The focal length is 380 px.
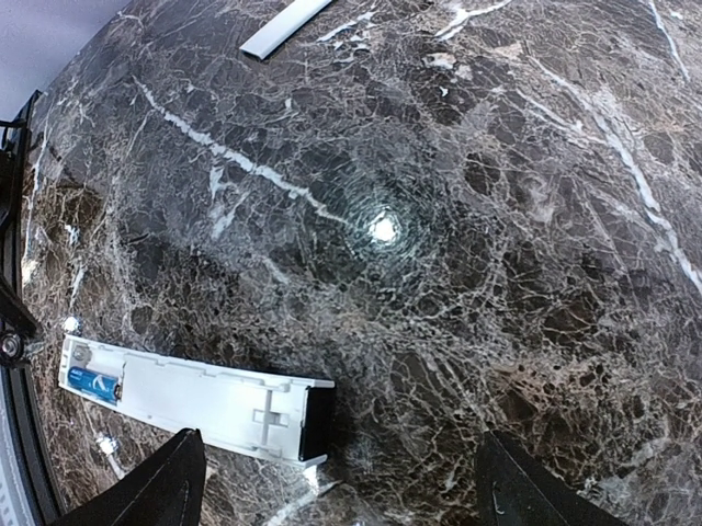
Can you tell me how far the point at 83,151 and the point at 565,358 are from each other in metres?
0.36

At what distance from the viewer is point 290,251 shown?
0.16 m

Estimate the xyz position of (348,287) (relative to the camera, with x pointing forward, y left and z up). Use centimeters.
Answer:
(14.3, -0.3, -0.9)

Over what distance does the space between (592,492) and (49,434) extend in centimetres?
29.0

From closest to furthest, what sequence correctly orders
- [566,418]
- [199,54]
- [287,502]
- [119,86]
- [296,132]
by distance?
[566,418]
[287,502]
[296,132]
[199,54]
[119,86]

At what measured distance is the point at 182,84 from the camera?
0.23 meters

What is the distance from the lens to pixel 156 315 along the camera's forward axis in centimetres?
17.2

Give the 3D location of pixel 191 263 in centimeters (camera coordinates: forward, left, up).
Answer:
(17.4, 7.3, 0.0)

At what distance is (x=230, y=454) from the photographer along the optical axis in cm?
13.6

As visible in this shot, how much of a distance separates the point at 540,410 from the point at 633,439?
38mm

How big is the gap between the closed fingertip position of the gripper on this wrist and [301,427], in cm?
1.9

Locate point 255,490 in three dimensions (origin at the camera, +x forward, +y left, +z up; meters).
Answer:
(0.128, 0.034, -0.090)

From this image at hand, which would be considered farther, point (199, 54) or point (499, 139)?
point (199, 54)

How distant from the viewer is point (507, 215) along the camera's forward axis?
5.13 inches

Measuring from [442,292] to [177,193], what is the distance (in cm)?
15.1

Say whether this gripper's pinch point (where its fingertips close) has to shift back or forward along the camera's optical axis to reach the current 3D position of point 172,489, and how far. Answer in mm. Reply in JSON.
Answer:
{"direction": "back", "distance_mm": 21}

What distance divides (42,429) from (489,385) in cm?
27.0

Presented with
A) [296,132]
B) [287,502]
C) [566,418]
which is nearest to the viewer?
[566,418]

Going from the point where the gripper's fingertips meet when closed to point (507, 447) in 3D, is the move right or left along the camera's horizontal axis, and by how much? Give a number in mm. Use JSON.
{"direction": "right", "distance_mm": 41}

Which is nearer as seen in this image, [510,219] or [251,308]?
[510,219]

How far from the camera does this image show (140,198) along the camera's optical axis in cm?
20.6

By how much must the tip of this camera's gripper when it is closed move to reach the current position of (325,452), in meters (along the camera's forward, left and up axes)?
(0.026, 0.006, -0.013)

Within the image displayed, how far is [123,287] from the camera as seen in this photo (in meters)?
0.19

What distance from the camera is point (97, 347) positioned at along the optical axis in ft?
0.50

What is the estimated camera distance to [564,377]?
10.6cm

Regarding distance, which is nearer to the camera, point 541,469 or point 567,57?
point 541,469
